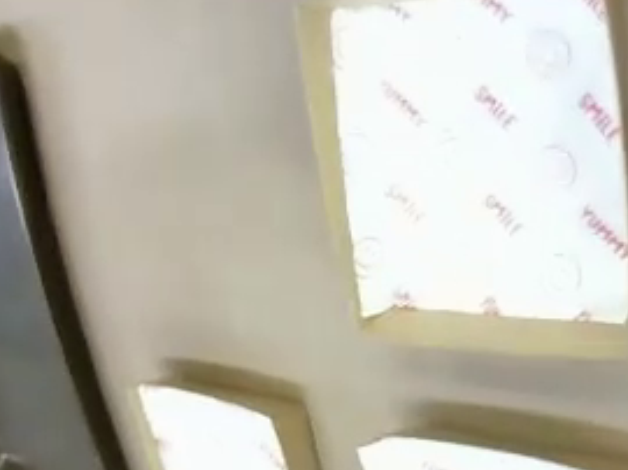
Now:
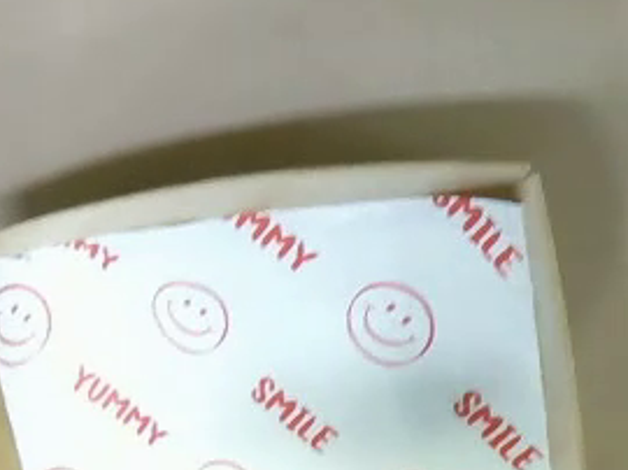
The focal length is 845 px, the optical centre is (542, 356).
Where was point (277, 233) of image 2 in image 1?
[493, 2]
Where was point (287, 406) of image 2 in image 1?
[492, 101]
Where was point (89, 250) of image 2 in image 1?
[395, 10]
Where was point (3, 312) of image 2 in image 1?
[342, 41]
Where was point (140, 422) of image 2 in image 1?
[412, 112]
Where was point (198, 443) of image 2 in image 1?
[441, 124]
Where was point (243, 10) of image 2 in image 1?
out of view
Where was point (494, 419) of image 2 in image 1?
[598, 109]
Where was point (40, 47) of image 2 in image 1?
out of view
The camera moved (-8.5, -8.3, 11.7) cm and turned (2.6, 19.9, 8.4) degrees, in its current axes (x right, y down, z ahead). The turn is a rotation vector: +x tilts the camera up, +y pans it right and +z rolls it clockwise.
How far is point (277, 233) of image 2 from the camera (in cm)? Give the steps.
Match in image 1: (493, 2)
Lens distortion: too large to triangulate
Depth by eye: about 15.6 cm
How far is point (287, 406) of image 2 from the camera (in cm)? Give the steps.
Match in image 1: (492, 101)
Lens distortion: too large to triangulate
Depth by eye: about 17.3 cm
